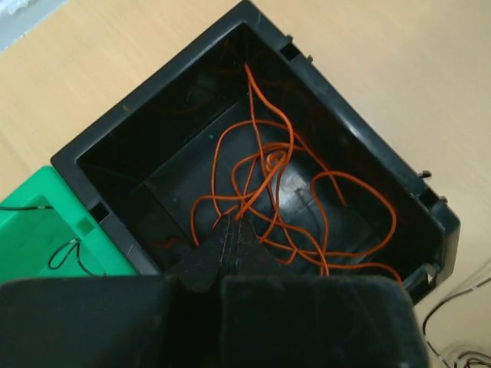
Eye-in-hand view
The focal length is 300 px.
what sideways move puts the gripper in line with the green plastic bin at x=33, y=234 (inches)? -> Left 4.2in.
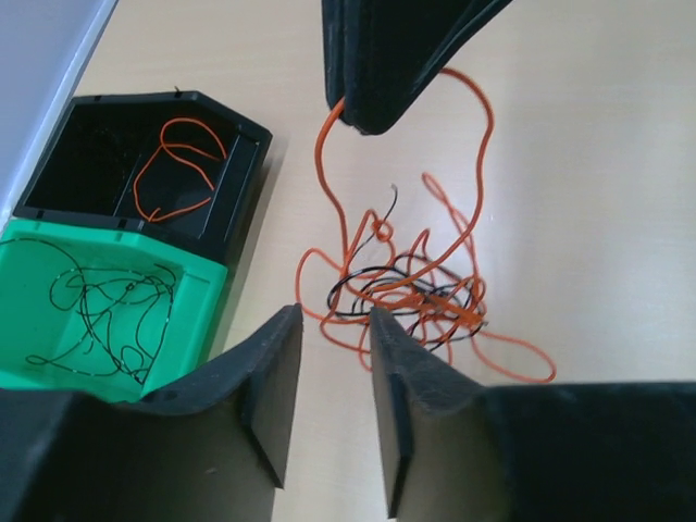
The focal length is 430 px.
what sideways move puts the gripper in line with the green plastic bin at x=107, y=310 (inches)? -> Left 7.9in.
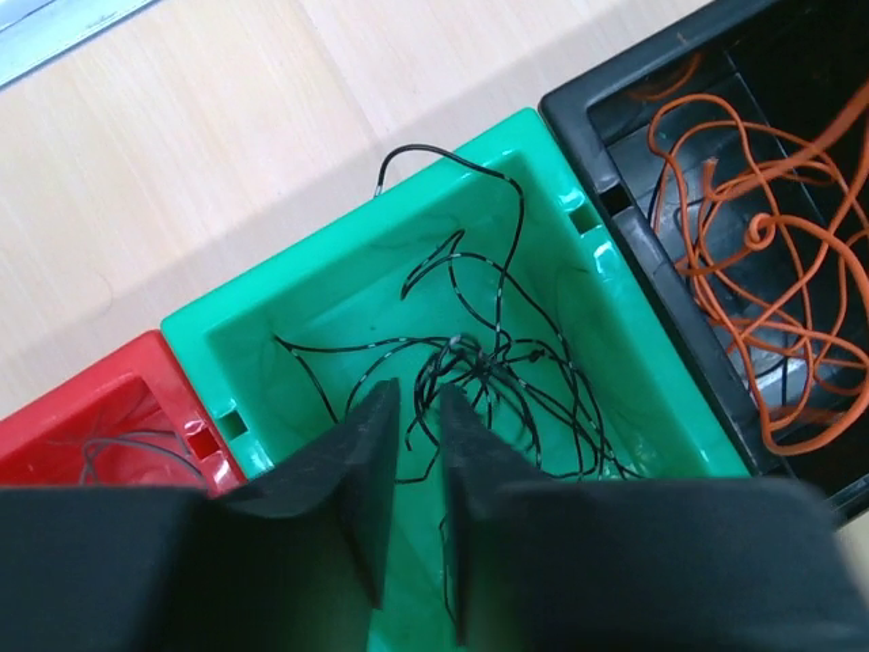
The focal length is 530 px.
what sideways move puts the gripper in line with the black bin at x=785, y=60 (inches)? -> Right 5.4in.
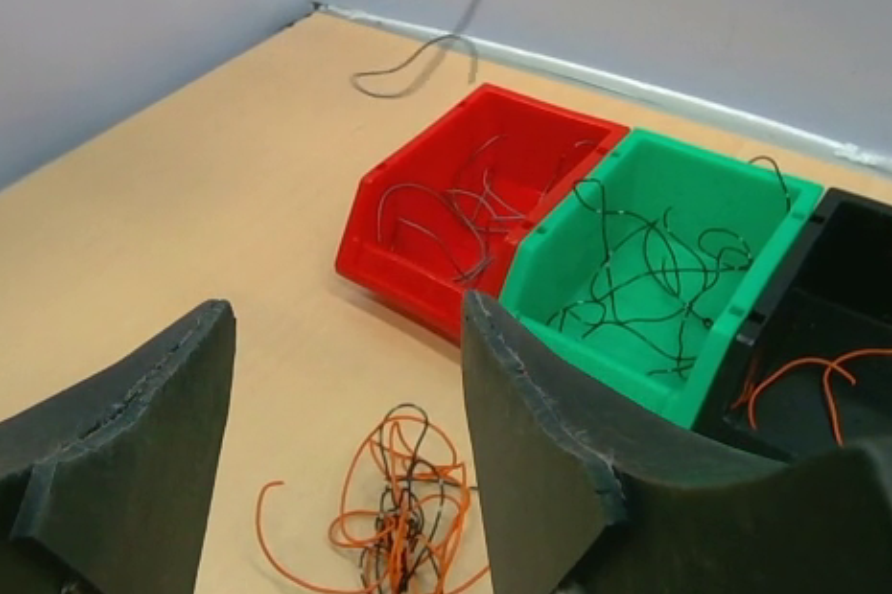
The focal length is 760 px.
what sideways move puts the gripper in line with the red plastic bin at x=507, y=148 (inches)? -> Right 4.3in.
